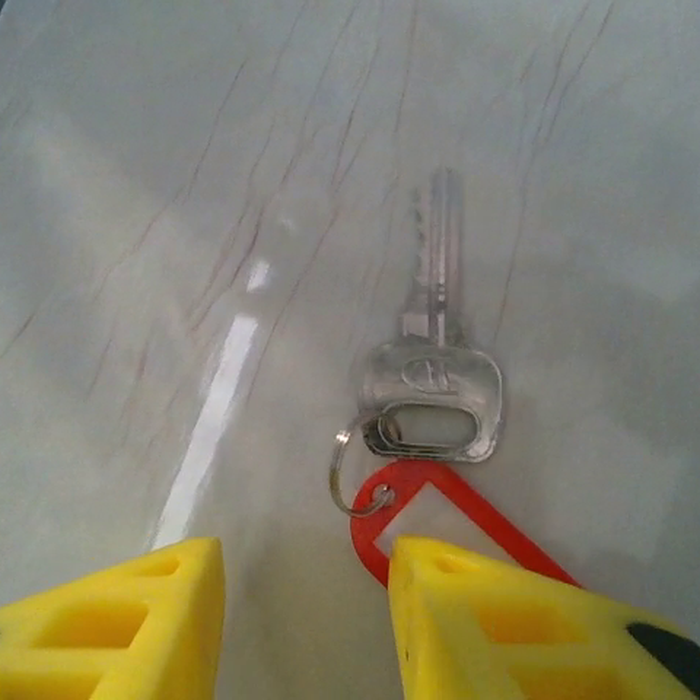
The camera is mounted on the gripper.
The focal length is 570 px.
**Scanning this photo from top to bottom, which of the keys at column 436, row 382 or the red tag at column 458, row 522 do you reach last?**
The red tag.

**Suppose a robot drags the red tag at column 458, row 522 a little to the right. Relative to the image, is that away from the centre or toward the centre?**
Away from the centre.

